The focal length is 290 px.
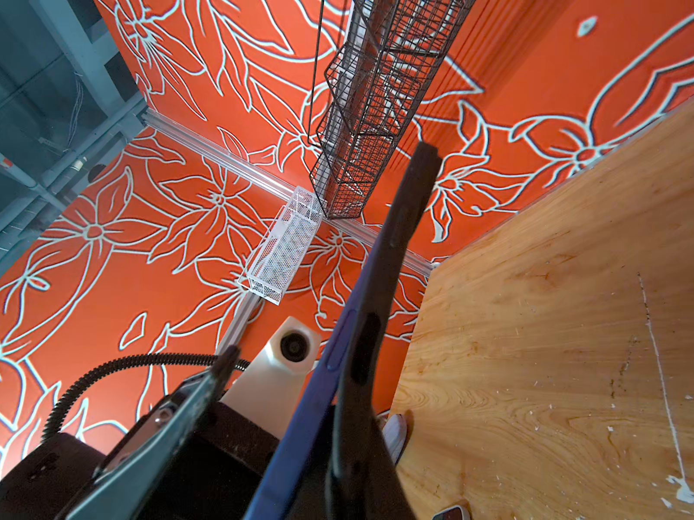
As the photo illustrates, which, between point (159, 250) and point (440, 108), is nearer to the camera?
point (440, 108)

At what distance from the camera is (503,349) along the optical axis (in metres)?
0.429

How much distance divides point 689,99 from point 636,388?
32.0 centimetres

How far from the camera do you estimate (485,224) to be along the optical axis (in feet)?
2.148

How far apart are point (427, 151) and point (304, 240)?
655mm

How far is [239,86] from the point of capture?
2.033ft

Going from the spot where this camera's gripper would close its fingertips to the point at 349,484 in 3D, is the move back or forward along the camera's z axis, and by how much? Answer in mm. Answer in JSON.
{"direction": "back", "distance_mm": 33}

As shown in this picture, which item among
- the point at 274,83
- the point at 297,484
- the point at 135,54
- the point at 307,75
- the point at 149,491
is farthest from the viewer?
the point at 135,54

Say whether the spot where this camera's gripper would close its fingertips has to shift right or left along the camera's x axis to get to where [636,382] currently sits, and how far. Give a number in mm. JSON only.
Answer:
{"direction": "right", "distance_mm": 251}

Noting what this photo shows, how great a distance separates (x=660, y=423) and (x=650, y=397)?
0.062 ft

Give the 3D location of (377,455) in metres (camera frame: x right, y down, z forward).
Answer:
(0.007, 0.043, 0.070)

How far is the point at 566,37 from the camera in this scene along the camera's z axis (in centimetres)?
34.0

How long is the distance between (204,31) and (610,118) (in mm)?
683

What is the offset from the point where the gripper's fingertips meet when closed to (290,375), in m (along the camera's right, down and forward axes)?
(-0.039, 0.026, 0.108)

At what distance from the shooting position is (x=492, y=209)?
2.005 ft

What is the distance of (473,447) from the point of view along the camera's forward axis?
0.400 metres

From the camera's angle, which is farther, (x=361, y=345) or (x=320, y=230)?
(x=320, y=230)

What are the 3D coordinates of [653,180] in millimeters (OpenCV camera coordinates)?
(340, -83, 316)

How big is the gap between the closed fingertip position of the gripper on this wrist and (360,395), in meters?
0.030

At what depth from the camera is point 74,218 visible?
73.7 centimetres

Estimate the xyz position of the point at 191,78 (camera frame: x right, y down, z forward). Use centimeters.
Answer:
(-35.4, -39.0, 66.1)

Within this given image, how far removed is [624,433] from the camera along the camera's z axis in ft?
0.805

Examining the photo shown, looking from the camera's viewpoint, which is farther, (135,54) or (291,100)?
(135,54)

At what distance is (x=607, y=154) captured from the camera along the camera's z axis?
0.405 meters

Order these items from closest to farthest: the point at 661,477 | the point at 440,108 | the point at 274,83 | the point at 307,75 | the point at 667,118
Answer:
the point at 661,477 → the point at 667,118 → the point at 440,108 → the point at 307,75 → the point at 274,83

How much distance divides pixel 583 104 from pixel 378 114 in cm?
30.2

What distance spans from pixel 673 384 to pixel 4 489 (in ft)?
1.446
